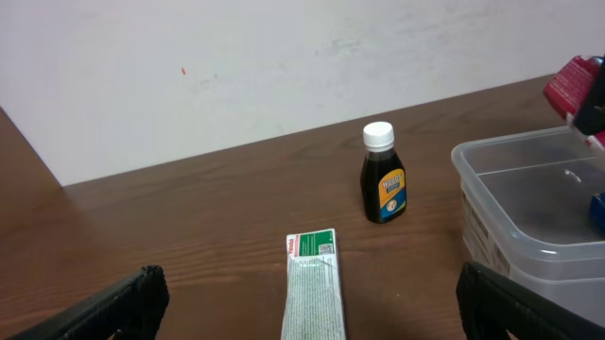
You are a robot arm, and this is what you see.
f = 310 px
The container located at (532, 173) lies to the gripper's right.
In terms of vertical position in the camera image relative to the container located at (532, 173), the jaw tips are further down.
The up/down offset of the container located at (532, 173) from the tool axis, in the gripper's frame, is 52 mm down.
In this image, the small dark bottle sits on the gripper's right.
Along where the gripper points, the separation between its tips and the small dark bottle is 212 mm.
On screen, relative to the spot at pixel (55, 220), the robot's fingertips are lower.
